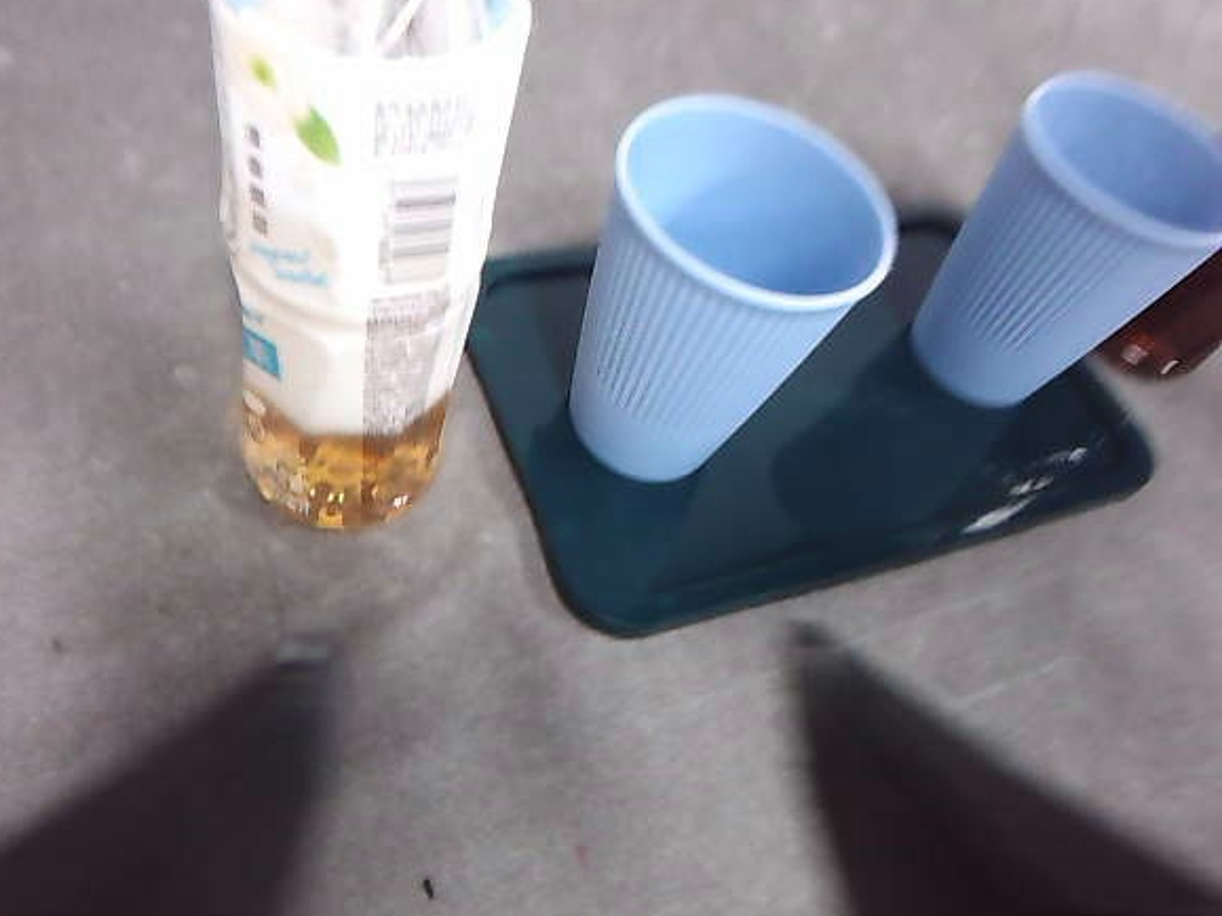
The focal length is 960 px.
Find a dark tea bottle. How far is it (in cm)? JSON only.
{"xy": [1168, 340], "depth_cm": 41.6}
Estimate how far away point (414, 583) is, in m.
0.30
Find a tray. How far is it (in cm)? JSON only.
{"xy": [864, 471], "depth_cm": 36.0}
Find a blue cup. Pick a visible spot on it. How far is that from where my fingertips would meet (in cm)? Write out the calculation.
Where the fingertips would meet: pixel (570, 656), depth ≈ 12.3 cm
Blue cup: pixel (750, 229), depth ≈ 31.6 cm
Ahead = object depth - fingertip depth = 31.6 - 12.3 = 19.3 cm
Right of the fingertips ≈ 6.1 cm
Down from the fingertips ≈ -9.5 cm
Straight-line distance = sqrt(ahead^2 + right^2 + down^2) = sqrt(19.3^2 + 6.1^2 + (-9.5)^2) = 22.4 cm
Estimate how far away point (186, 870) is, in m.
0.08
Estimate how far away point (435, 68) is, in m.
0.17
